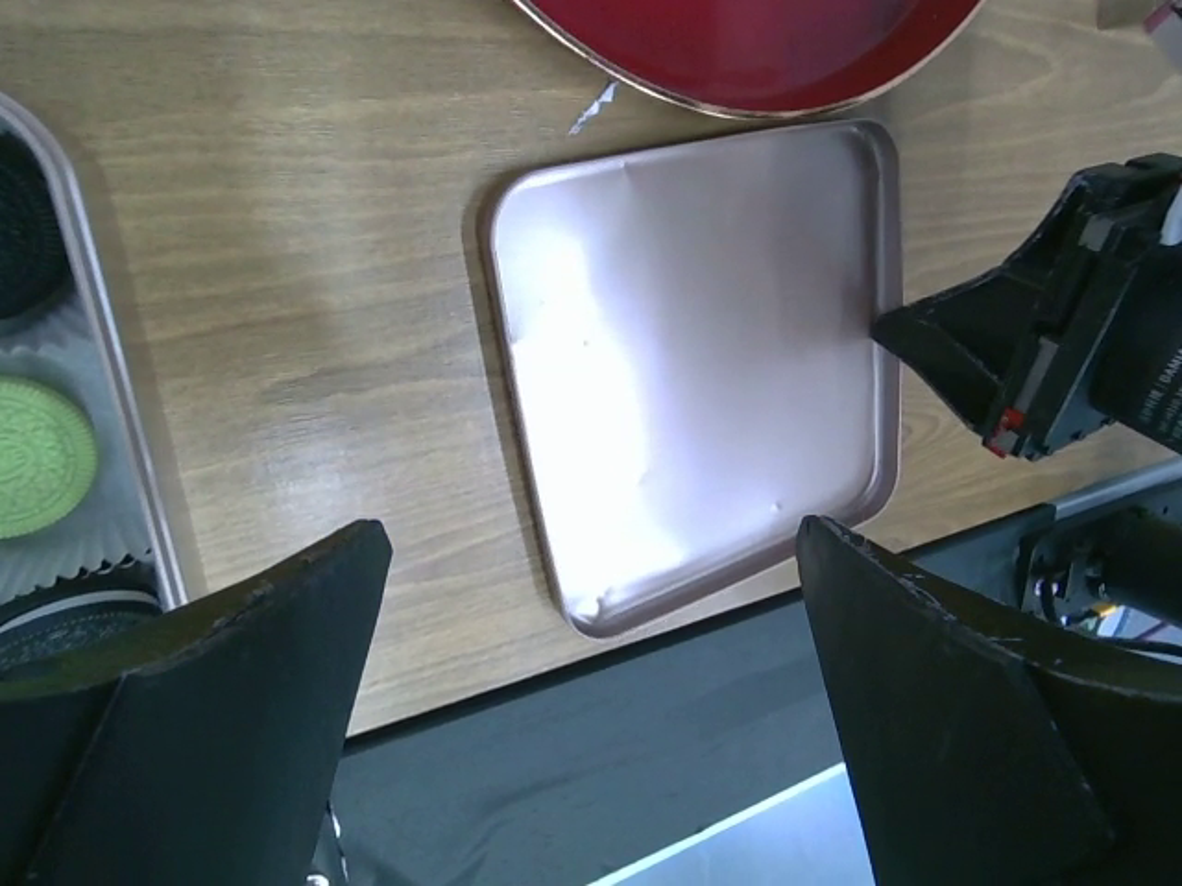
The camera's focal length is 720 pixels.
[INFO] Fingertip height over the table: 12 cm
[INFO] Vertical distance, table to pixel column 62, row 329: 2 cm
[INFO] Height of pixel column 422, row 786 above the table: 0 cm
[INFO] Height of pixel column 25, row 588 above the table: 3 cm
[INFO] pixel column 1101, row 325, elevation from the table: 12 cm
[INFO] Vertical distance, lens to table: 24 cm
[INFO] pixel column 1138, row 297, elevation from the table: 12 cm
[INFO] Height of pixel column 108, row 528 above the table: 2 cm
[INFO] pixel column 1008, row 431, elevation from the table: 9 cm
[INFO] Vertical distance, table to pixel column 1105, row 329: 12 cm
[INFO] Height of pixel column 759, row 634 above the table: 0 cm
